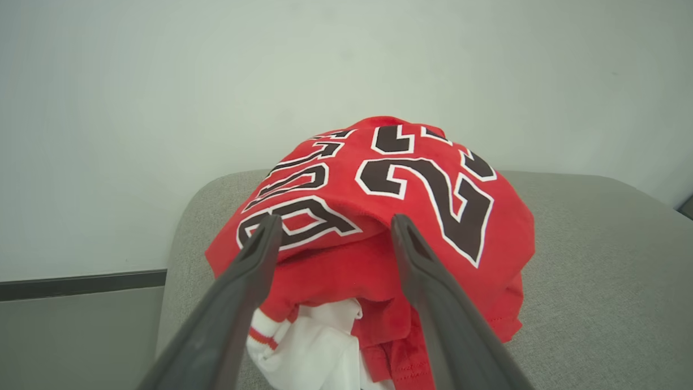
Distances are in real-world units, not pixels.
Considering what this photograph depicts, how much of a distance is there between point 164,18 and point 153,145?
7.18 inches

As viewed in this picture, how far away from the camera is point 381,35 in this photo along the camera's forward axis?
419mm

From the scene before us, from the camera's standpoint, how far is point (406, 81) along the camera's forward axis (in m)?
0.467

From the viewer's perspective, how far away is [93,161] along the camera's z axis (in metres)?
0.423

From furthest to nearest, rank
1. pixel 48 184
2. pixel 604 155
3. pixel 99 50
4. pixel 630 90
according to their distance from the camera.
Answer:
pixel 604 155
pixel 630 90
pixel 48 184
pixel 99 50

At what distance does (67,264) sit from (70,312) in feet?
0.321

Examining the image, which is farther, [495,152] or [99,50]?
[495,152]

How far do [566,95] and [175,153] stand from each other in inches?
27.74

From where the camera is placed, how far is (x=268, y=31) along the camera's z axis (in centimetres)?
38.3

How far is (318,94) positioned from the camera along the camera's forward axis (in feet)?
1.478

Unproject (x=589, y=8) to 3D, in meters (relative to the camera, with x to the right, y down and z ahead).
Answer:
(0.392, -0.302, 0.446)

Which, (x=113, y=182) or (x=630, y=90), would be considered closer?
(x=113, y=182)

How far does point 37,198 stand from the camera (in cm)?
42.9

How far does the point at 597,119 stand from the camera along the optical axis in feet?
1.880

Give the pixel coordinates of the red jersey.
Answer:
[415, 183]

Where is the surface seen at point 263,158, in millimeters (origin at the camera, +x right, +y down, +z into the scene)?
(-144, -64, 492)

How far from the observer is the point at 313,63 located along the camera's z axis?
42.1 cm

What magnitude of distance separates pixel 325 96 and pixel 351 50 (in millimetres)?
76
